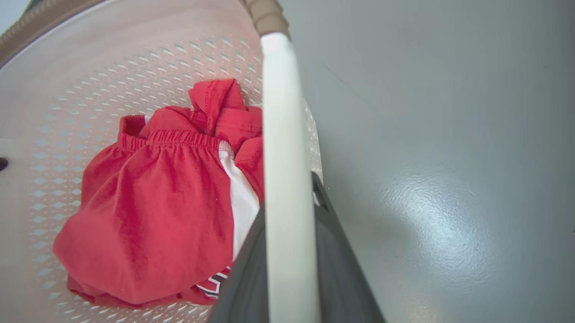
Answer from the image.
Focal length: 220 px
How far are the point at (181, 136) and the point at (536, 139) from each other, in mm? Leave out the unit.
288
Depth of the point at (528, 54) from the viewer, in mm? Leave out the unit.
179
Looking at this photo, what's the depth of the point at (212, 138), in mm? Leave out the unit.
172
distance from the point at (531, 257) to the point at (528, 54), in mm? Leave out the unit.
172
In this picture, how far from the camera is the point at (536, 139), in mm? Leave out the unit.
170
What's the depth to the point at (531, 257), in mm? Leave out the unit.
163
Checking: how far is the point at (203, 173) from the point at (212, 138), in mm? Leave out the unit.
28
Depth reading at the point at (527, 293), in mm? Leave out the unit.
161
